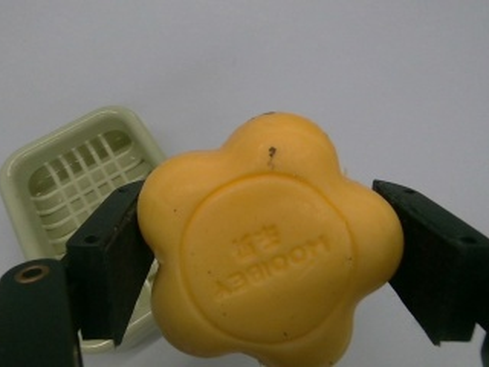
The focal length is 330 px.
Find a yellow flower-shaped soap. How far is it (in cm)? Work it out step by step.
Location: (272, 236)
Opposite edges: (157, 260), (399, 224)
Span in pixels = √((399 - 157)² + (260 - 224)²) = 245 px
Physical span ≈ 5.4 cm
Depth = focal length × physical span / span in pixels = 330 × 5.4 / 245 = 7.3 cm
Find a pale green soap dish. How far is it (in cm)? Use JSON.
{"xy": [101, 153], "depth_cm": 20.4}
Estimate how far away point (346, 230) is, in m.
0.068
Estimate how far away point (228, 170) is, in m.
0.070
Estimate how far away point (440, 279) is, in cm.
7.0
